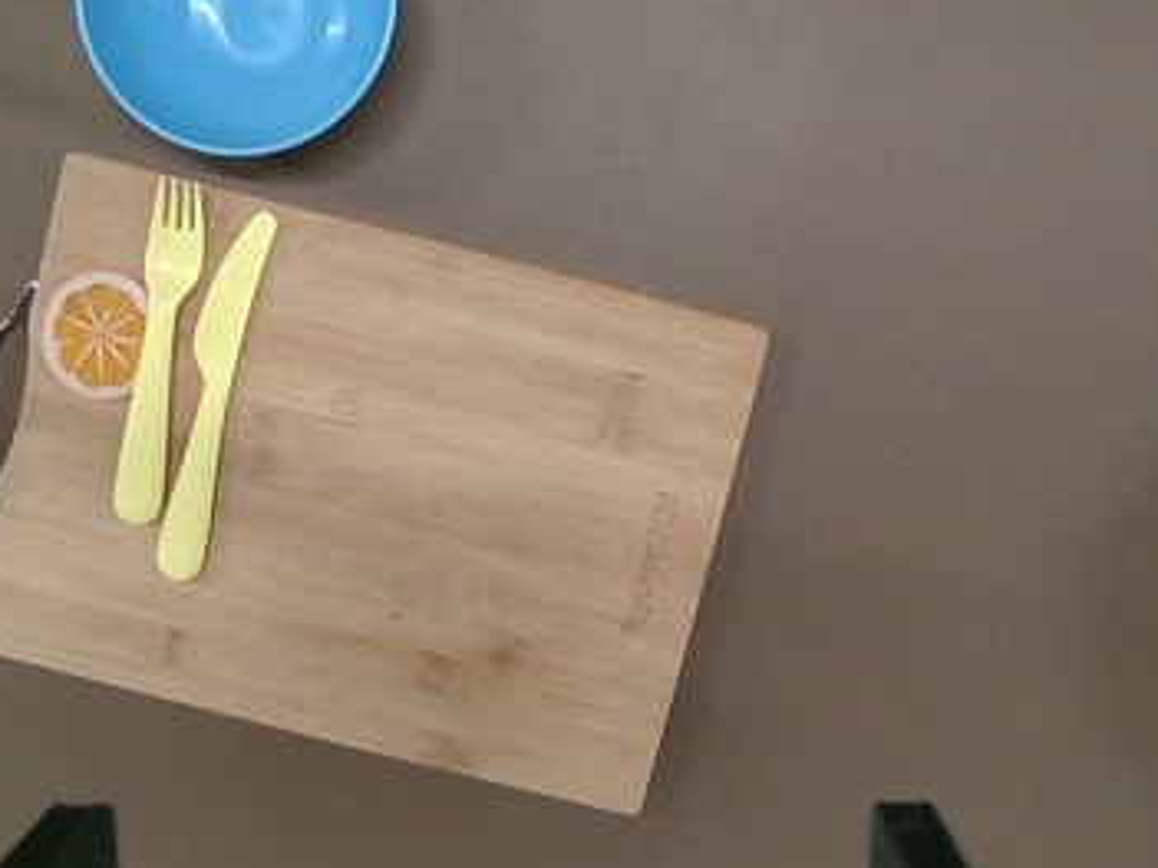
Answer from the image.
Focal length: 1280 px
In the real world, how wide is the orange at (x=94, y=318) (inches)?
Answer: 1.8in
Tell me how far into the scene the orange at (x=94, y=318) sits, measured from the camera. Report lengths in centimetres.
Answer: 58.1cm
